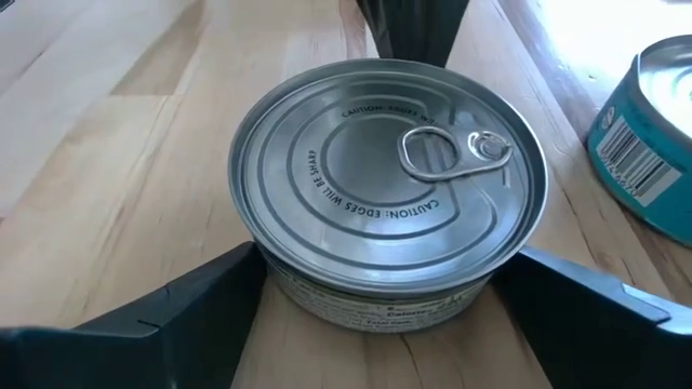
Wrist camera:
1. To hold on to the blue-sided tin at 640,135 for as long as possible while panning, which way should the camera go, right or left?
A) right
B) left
A
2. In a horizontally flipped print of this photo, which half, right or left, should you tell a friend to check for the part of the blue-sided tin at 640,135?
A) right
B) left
B
